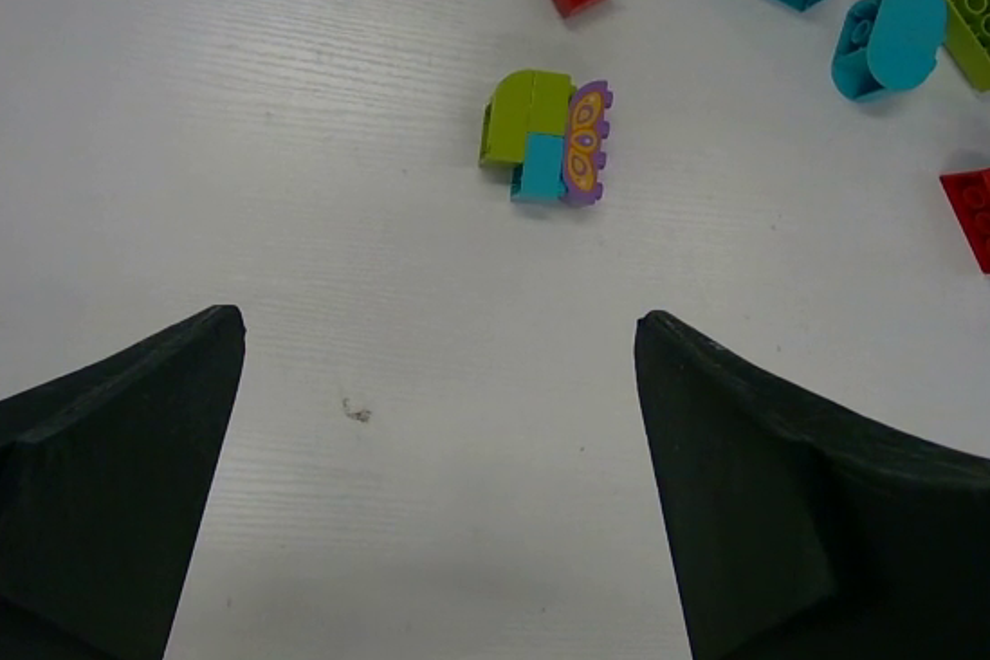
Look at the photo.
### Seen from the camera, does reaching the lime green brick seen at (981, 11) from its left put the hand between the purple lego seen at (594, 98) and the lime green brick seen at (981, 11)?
Yes

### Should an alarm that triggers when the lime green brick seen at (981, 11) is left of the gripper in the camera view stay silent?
Yes

